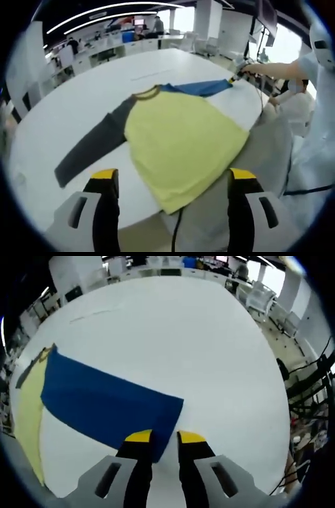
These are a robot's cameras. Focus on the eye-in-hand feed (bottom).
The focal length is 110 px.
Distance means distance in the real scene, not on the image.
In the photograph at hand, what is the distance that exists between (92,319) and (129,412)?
1.075 ft

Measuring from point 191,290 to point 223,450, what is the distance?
0.517 metres

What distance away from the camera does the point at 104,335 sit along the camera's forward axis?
0.678 ft

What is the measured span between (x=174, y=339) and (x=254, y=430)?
19.7 centimetres

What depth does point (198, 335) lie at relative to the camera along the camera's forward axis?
0.624 ft

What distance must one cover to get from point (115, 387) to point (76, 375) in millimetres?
98

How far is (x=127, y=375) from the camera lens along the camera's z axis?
157 millimetres

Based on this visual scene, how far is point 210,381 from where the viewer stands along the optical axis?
0.484 feet

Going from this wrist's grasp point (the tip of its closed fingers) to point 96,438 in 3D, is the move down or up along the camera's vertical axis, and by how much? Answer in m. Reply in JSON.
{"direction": "down", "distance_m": 0.020}

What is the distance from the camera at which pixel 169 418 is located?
0.125 m

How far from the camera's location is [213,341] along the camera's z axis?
18.4 cm

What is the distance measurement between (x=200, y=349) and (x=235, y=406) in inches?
4.21

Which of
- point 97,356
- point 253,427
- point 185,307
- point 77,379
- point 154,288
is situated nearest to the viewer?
point 253,427

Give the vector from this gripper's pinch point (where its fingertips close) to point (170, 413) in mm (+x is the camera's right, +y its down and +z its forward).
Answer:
(-6, -18, 1)

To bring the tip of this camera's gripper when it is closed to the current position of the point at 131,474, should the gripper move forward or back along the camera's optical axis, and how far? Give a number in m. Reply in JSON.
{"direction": "back", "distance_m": 0.087}

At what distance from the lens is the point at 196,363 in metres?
0.162

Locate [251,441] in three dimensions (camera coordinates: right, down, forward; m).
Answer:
(0.119, 0.083, 0.103)

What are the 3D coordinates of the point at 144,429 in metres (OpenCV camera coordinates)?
(-0.025, 0.056, 0.121)

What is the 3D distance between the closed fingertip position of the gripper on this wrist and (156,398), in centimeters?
4.3

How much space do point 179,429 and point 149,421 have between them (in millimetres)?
36

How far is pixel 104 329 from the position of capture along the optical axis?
0.219 m

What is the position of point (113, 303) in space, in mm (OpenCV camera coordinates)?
(-188, -283, 297)

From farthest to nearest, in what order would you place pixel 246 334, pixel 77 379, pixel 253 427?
1. pixel 246 334
2. pixel 77 379
3. pixel 253 427

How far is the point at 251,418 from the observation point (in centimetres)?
11.8

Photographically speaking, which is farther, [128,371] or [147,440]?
[128,371]

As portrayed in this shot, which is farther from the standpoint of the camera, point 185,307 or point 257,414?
point 185,307

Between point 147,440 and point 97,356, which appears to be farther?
point 97,356
